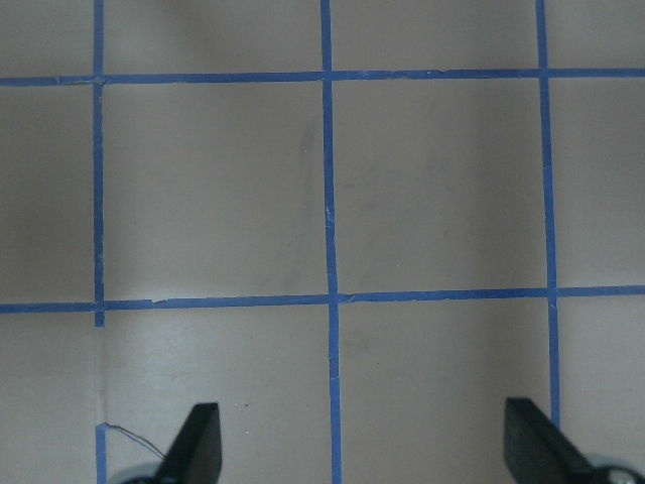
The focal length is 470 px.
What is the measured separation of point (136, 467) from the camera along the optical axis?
49.0 cm

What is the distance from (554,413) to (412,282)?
209mm

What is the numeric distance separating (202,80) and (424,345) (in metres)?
0.369

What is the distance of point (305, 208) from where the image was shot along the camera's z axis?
500mm

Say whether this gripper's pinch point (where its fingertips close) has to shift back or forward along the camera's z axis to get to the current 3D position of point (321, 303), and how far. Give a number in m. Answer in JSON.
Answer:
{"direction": "forward", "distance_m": 0.339}

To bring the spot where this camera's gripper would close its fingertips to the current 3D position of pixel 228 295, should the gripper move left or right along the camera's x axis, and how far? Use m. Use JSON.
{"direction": "left", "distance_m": 0.114}

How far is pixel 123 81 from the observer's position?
0.496 metres

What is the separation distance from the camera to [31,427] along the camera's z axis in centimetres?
48.8

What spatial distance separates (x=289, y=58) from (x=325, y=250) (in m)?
0.208

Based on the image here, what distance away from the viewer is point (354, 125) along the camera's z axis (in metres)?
0.503

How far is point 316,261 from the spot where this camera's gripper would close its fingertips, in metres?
0.342

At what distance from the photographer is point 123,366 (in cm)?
49.2

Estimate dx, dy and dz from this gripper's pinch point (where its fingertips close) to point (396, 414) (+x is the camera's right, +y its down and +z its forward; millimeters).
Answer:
(65, 127, 340)

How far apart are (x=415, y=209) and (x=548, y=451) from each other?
1.312 feet

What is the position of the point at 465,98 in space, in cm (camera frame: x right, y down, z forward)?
(15.2, -15.5, 50.7)

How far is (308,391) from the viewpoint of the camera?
1.631 ft

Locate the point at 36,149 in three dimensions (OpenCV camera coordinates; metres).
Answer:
(-0.303, -0.097, 0.492)

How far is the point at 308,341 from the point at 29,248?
0.309m

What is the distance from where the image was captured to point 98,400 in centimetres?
49.0

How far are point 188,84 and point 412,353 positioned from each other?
37.3 centimetres

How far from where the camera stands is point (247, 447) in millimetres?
494

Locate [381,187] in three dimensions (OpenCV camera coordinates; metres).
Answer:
(0.061, -0.059, 0.503)
